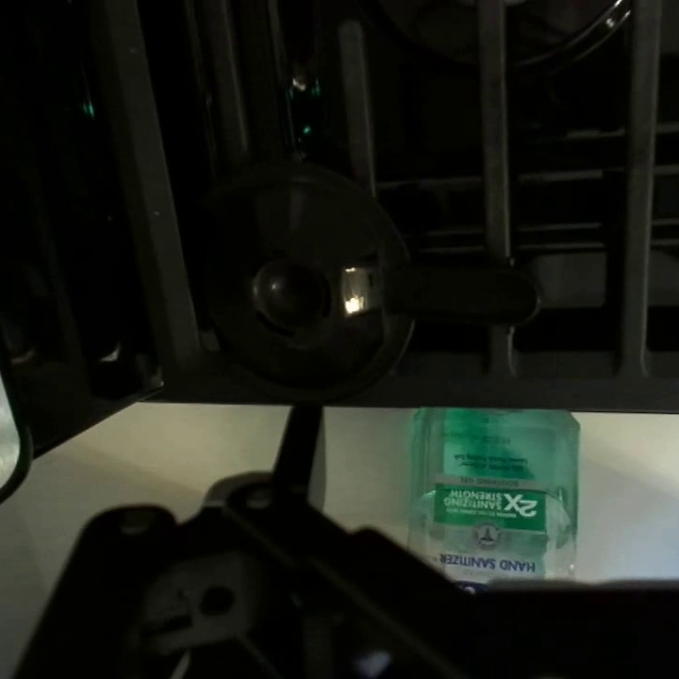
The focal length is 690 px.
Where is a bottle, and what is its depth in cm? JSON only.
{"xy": [494, 455], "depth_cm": 28.9}
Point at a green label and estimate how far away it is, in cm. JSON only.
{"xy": [470, 505], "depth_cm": 29.1}
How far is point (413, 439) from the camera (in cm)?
31.2
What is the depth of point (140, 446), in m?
0.384
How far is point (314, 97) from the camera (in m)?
0.288
